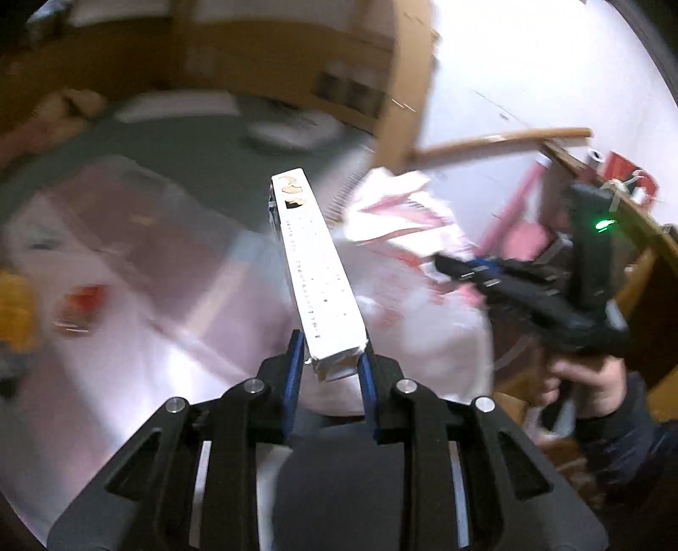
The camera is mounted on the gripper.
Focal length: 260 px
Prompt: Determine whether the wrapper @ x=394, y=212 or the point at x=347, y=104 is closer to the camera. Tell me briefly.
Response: The wrapper @ x=394, y=212 is nearer.

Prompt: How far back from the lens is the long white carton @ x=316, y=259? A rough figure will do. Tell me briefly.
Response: 13 cm, roughly.

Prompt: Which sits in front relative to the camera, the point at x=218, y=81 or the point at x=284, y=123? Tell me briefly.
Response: I'd say the point at x=284, y=123.

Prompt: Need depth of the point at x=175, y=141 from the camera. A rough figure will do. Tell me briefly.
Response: About 58 cm.

